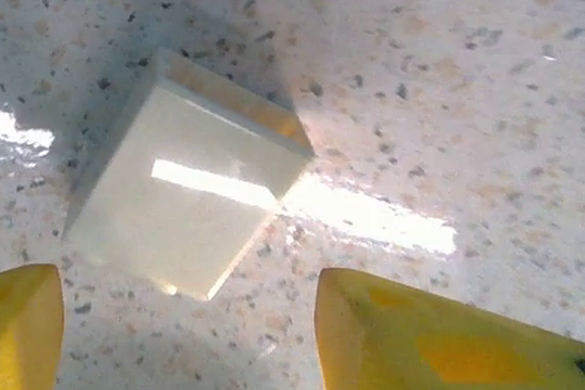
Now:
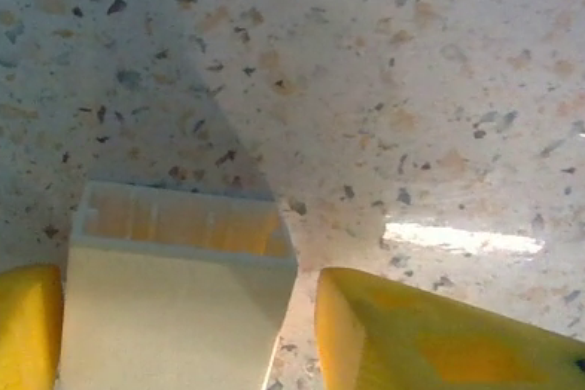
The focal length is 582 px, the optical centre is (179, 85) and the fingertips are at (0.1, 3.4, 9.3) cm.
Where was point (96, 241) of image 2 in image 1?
[172, 86]
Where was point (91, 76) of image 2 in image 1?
out of view
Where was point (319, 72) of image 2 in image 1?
out of view
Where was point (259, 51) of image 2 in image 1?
out of view
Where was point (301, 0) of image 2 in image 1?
out of view
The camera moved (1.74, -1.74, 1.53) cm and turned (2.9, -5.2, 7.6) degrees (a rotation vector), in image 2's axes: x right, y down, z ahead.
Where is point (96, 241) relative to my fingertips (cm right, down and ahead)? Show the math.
In image 1: (172, 86)
Lens distortion: small
Corrected for the turn = (172, 86) rotated by (-2.9, 5.2, -7.6) degrees = (227, 113)
Parallax in x = 227 - 96 = 131 px
Pixels from centre = 227 - 179 = 48 px
Depth = (focal length * move right - pixels from centre * move ahead) / parallax = (582 * 1.74 - 48 * 1.53) / 131 = (1012.68 - 73.44) / 131 = 939.24 / 131 = 7.2 cm
Right of the camera = (x - centre x) * depth / focal length = (96 - 179) * 7.2 / 582 = -1.0 cm
Down from the camera = (y - centre y) * depth / focal length = (241 - 85) * 7.2 / 582 = 1.9 cm
From the fingertips = (right, down, depth) - fingertips = (-1.0, 1.9, 7.2) - (0.1, 3.4, 9.3) = (-1.1, -1.5, -2.1) cm
Would closing now pinch that exact spot? no
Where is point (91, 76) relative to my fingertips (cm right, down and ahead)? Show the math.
In image 1: out of view, so can't triangulate
Depth ≈ 8.5 cm
Right of the camera = (x - centre x) * depth / focal length = (91 - 179) * 8.5 / 582 = -1.3 cm
Down from the camera = (y - centre y) * depth / focal length = (76 - 85) * 8.5 / 582 = -0.1 cm
From the fingertips = (right, down, depth) - fingertips = (-1.3, -0.1, 8.5) - (0.1, 3.4, 9.3) = (-1.4, -3.5, -0.8) cm
Would closing now pinch that exact spot? no
